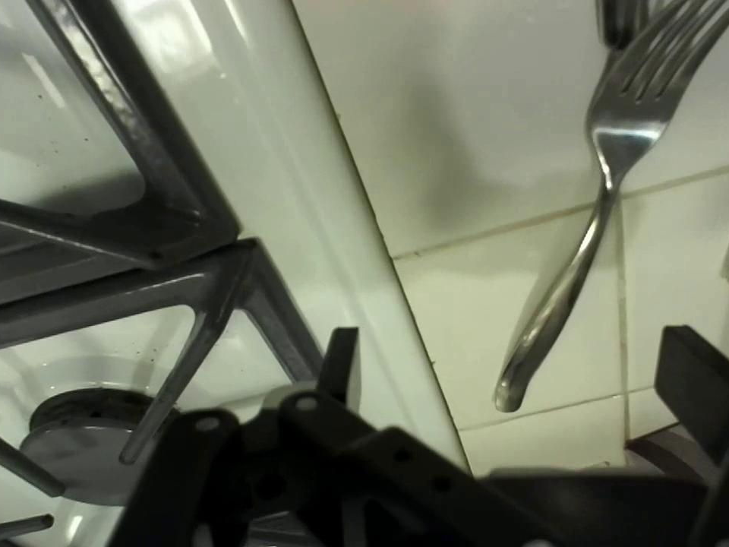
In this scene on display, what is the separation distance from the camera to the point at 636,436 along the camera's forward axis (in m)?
0.28

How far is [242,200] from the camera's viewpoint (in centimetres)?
19.0

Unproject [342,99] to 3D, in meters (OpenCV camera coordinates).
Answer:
(-0.006, -0.051, 0.164)

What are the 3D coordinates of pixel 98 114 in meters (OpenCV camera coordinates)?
(-0.092, -0.055, 0.202)

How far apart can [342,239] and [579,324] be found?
0.10 meters

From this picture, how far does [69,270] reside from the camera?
20.2 centimetres

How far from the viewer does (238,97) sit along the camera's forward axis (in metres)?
0.17

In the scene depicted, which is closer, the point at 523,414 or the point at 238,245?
the point at 238,245

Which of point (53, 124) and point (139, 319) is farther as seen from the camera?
point (139, 319)

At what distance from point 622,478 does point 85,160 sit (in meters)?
0.20

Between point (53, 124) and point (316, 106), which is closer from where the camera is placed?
point (316, 106)

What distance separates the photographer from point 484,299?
0.706 feet

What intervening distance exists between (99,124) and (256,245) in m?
0.07

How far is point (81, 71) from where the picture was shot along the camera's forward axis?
16.1cm

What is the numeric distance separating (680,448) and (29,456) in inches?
12.27

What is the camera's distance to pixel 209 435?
10.5 cm

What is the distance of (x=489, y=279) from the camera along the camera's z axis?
208 mm

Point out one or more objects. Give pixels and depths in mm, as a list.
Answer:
- slender silver metal fork [623, 146]: 170 mm
